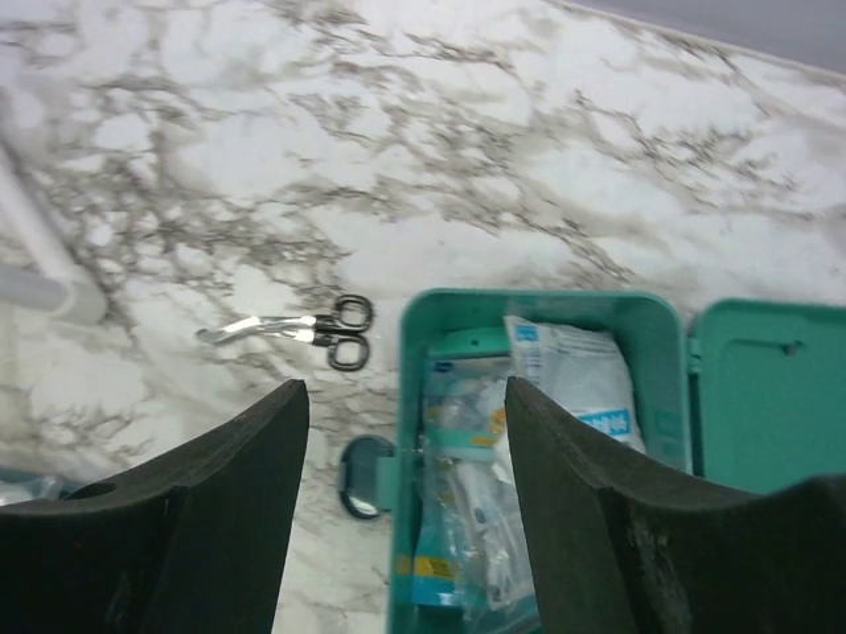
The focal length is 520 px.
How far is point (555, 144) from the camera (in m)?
0.44
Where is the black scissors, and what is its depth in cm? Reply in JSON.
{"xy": [333, 330], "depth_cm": 42.3}
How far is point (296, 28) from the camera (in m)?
0.48
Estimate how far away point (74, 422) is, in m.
0.42
